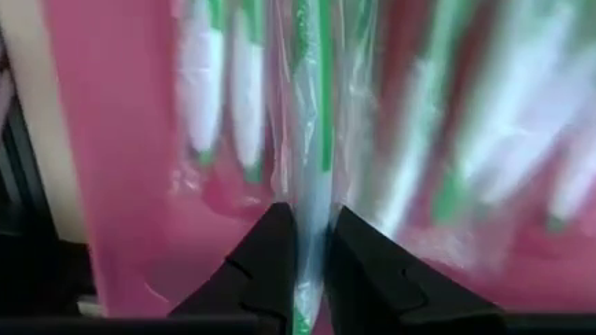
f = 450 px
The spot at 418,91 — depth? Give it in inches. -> The spot at 418,91 sits about 5.4 inches away.
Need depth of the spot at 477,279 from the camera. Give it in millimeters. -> About 194 millimeters.
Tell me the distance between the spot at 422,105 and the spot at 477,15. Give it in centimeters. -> About 3.0 centimeters, straight-line.
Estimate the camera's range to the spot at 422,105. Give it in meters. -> 0.141 meters, roughly.
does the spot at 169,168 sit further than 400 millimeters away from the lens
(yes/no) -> No.
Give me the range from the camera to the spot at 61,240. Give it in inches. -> I'd estimate 8.7 inches.
